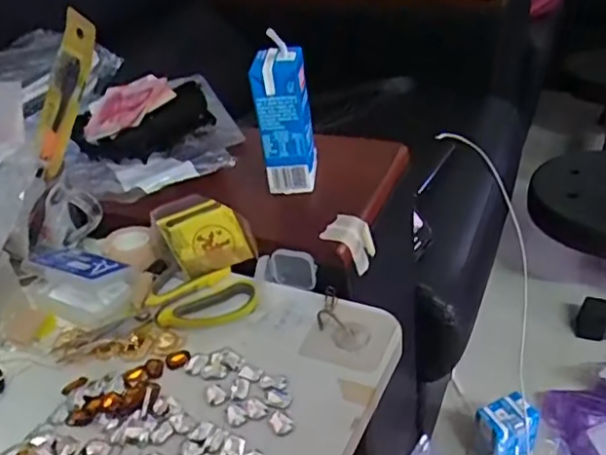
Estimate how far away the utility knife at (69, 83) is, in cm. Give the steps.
Edge pixels: (85, 16), (44, 178)
Actual size across the view: about 12.8 cm
Size in pixels = sqrt((85 - 44)^2 + (178 - 16)^2) = 167 px
Focal length: about 600 px
Depth = focal length * actual size / size in pixels = 600 * 12.8 / 167 = 46.0 cm
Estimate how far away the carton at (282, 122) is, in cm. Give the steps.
Edge pixels: (271, 28), (293, 194)
Actual size across the view: about 14.0 cm
Size in pixels = sqrt((293 - 271)^2 + (194 - 28)^2) = 167 px
Depth = focal length * actual size / size in pixels = 600 * 14.0 / 167 = 50.3 cm
